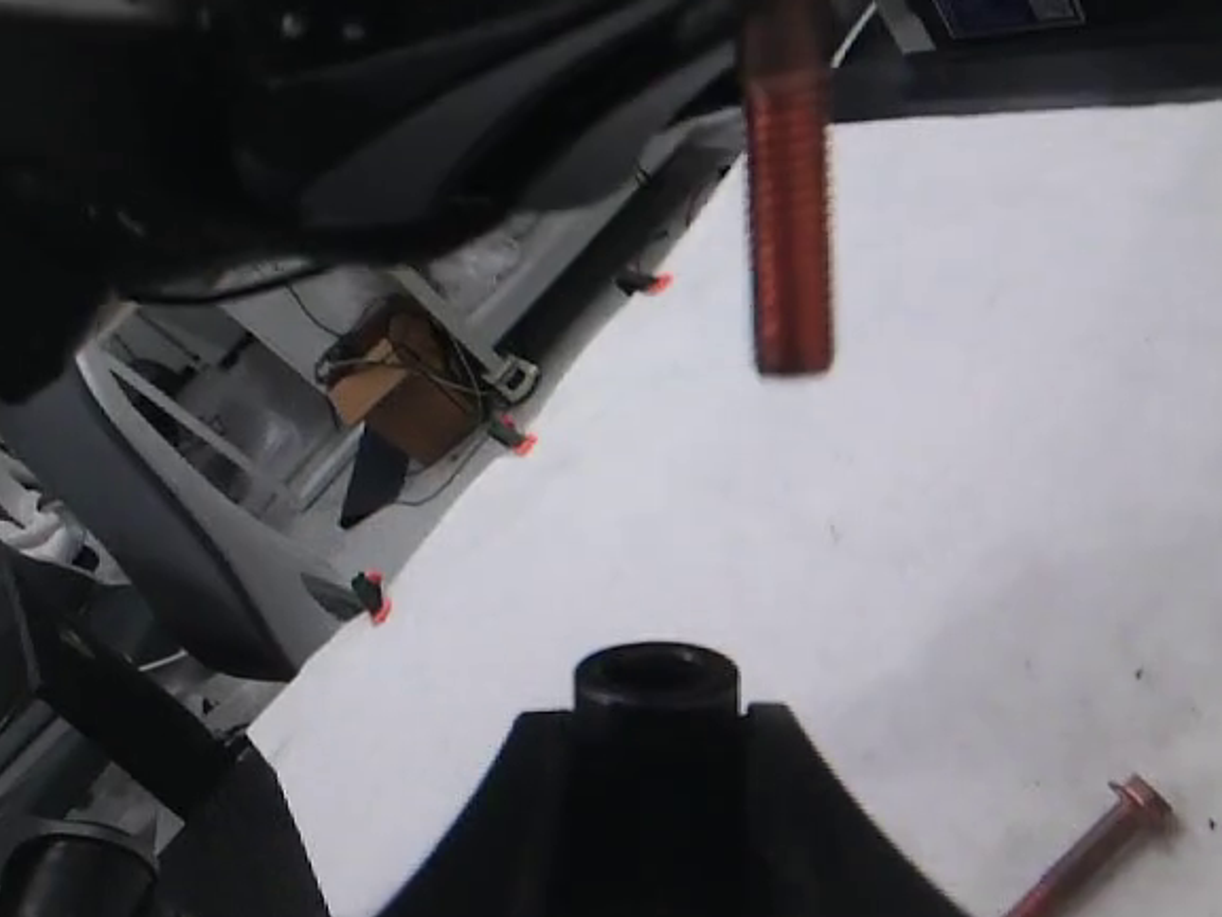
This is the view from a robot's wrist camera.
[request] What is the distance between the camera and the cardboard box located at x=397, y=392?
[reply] 2452 mm
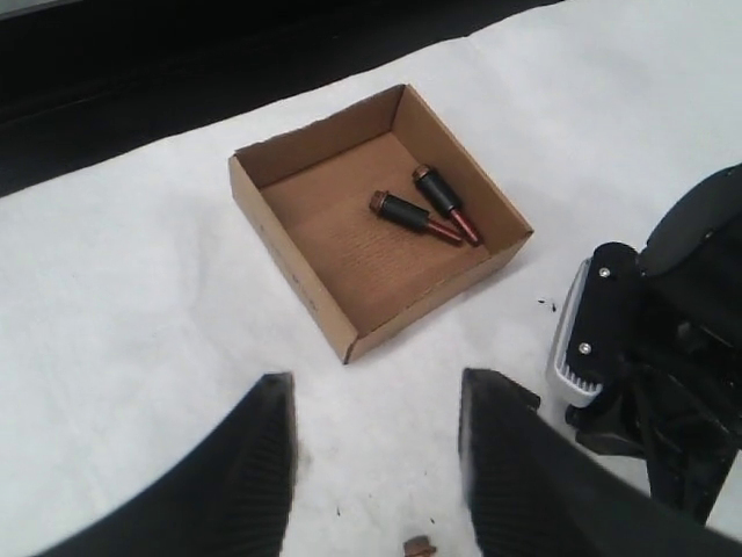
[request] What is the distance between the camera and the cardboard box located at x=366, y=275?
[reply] 405 mm
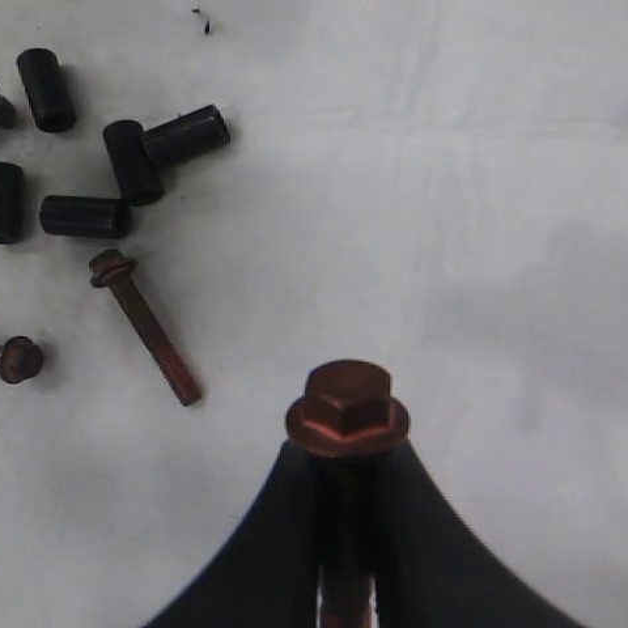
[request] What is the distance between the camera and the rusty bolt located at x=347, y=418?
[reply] 90 mm
